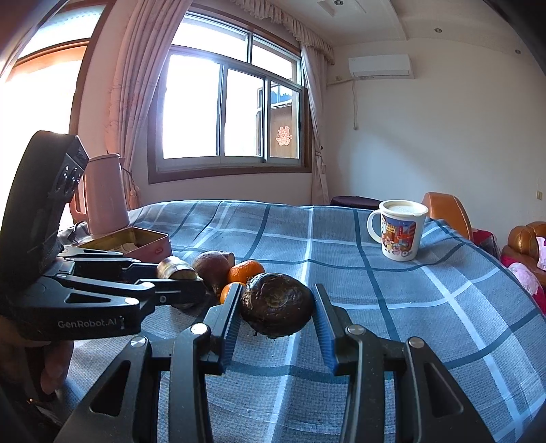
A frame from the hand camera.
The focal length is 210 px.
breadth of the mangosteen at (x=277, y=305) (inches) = 1.4
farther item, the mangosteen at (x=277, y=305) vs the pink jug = pink jug
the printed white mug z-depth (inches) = 11.9
